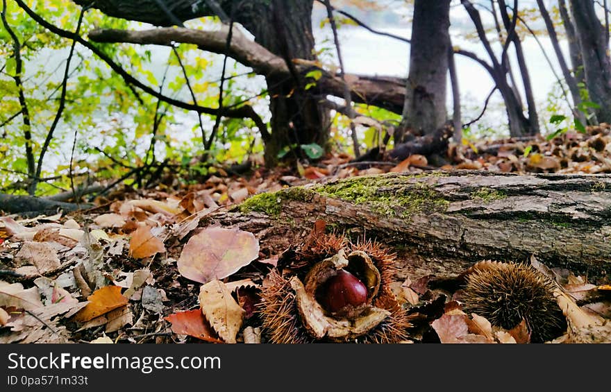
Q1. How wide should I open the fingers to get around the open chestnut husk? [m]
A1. 0.075 metres.

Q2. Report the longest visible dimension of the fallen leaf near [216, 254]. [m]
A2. 0.057 metres.

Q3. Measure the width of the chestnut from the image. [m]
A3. 0.028 metres.

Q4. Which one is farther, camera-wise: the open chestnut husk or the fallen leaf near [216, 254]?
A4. The fallen leaf.

